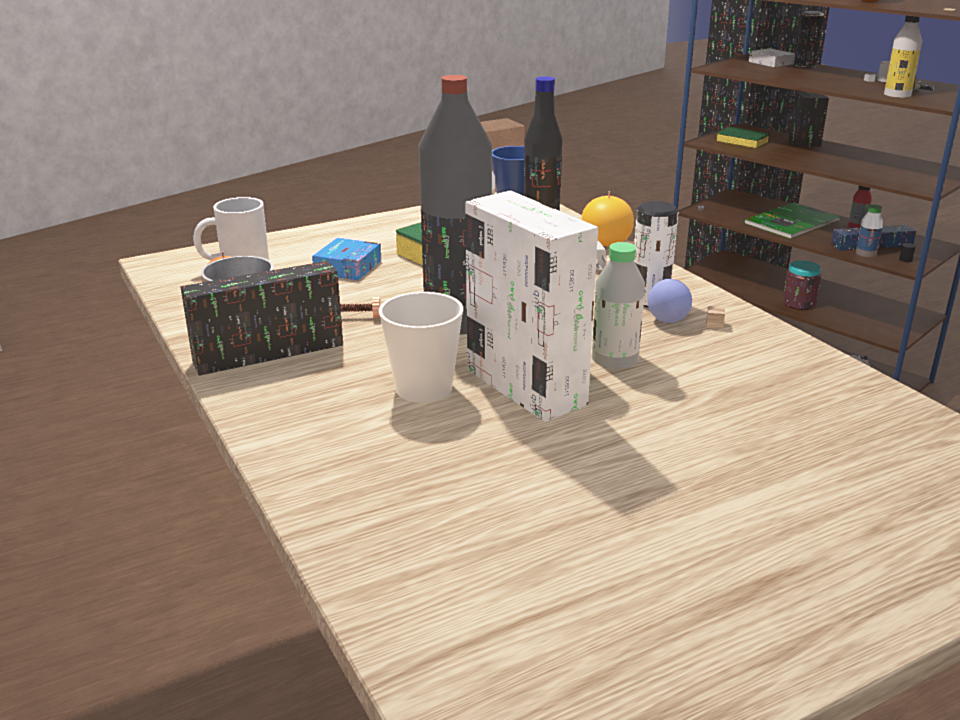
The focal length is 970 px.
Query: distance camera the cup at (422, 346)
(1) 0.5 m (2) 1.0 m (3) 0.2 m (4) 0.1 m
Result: 2
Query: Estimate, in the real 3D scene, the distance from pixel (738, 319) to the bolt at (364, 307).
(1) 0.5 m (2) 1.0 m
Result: 1
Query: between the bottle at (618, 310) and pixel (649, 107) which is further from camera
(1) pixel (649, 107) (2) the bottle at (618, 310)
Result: 1
